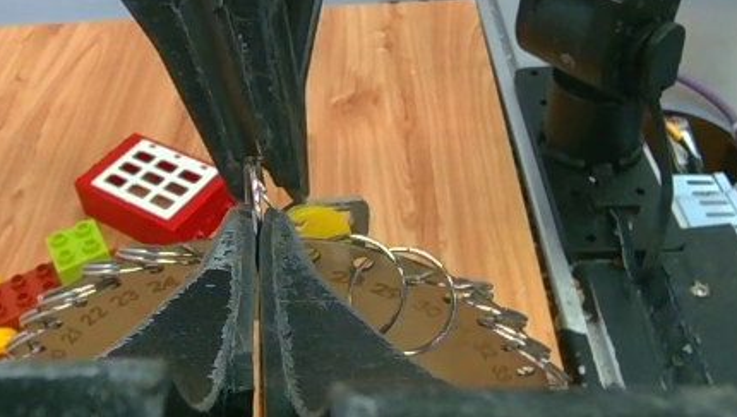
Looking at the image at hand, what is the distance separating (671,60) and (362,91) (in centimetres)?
24.1

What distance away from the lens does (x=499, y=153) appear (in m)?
0.554

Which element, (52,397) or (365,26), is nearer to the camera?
(52,397)

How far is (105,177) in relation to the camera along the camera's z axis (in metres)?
0.496

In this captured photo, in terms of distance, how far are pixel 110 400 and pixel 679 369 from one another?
0.433 metres

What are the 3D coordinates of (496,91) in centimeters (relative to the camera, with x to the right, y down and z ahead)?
(10.1, -9.5, 60.9)

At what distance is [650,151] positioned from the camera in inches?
21.40

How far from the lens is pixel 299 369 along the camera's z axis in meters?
0.077

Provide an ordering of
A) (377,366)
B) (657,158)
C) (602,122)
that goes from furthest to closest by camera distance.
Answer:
(657,158) > (602,122) > (377,366)

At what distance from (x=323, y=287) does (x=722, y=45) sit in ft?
2.068

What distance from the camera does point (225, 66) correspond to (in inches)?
5.96

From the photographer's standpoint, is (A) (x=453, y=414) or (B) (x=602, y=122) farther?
(B) (x=602, y=122)

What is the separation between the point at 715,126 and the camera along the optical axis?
0.563m

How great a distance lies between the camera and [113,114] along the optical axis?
0.606 m

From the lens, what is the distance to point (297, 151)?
0.515 feet

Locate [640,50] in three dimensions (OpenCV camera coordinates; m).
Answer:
(0.154, -0.091, 0.441)

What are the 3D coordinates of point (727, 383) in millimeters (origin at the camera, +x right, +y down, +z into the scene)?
(181, 88, 414)

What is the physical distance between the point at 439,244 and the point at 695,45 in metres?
0.314

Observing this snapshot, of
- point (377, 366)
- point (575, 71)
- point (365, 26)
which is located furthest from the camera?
point (365, 26)

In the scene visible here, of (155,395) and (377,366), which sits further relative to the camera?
(377,366)

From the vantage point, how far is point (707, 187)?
0.522 meters

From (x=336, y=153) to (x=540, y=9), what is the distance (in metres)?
0.182

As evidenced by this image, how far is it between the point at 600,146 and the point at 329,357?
1.506 feet
